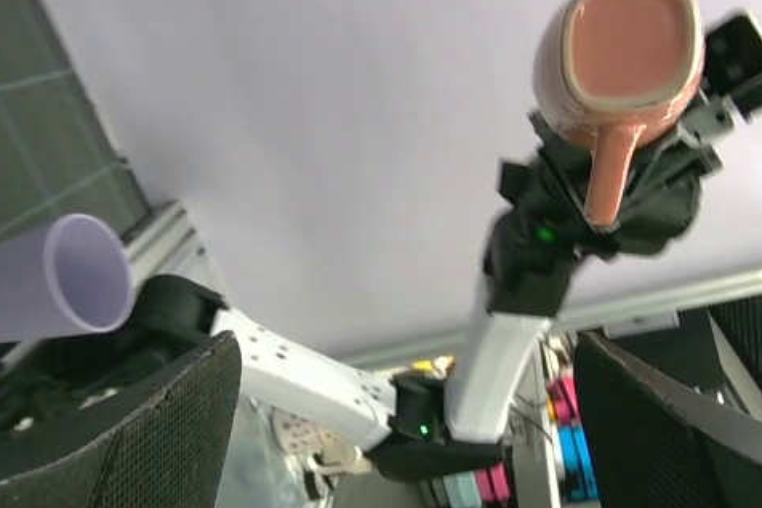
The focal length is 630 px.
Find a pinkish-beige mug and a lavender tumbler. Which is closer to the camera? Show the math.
Pinkish-beige mug: at (618, 58), depth ≈ 20.5 cm
Lavender tumbler: at (10, 281), depth ≈ 42.0 cm
Depths: 20.5 < 42.0
Closer to the camera: pinkish-beige mug
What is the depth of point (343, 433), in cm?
60.1
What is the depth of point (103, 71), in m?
0.717
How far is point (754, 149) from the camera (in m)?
0.754
